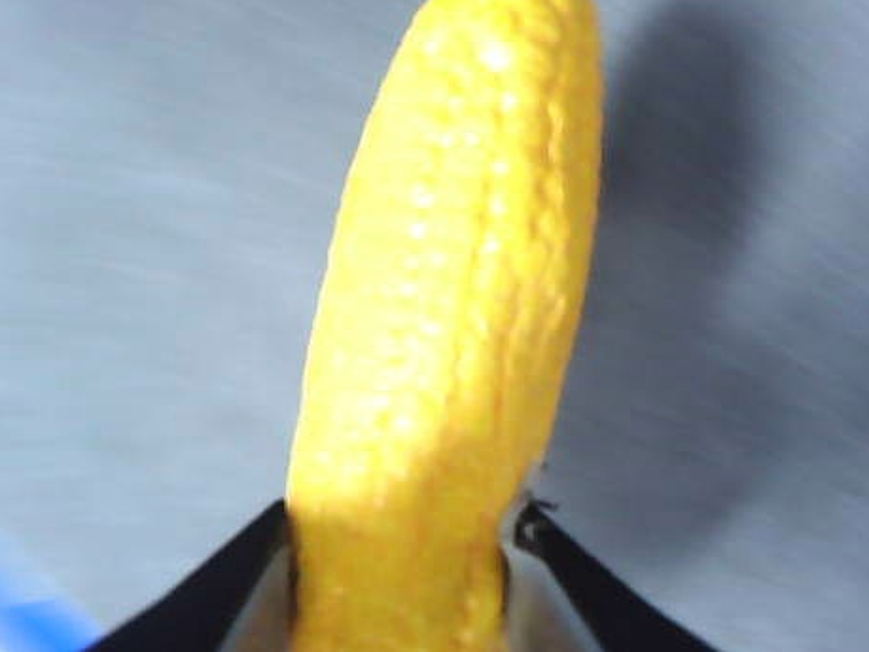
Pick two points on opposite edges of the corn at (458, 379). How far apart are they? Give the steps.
True size: about 3.5 cm
Endpoints: (307, 349), (558, 399)
Apparent size = sqrt((558 - 307)^2 + (399 - 349)^2) = 256 px
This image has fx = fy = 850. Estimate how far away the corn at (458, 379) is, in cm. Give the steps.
Distance from the camera = focal length * true size / apparent size = 850 * 3.5 / 256 = 11.6 cm
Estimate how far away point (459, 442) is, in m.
0.108
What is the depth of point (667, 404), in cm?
19.4
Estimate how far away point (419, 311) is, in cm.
10.8
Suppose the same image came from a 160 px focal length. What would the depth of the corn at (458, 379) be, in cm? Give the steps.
Distance from the camera = focal length * true size / apparent size = 160 * 3.5 / 256 = 2.2 cm
